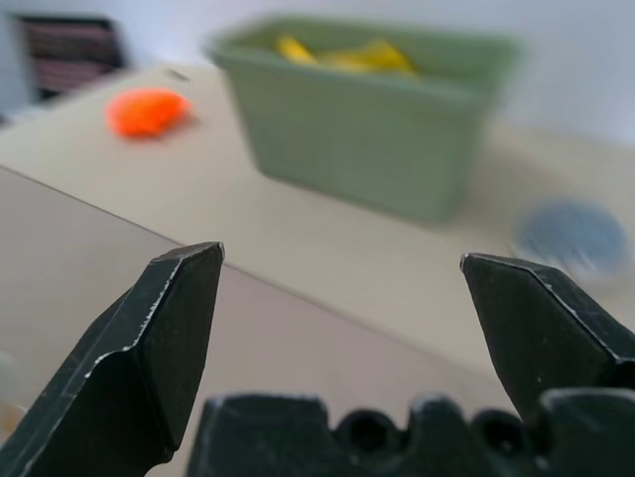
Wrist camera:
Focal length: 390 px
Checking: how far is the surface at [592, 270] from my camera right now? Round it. about 32 centimeters
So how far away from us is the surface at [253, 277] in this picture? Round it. about 37 centimeters
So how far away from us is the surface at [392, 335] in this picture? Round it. about 32 centimeters
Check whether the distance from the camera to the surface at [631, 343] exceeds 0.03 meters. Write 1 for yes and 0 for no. 1
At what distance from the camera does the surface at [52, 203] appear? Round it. about 48 centimeters
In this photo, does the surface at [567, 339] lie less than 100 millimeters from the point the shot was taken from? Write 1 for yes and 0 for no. 1
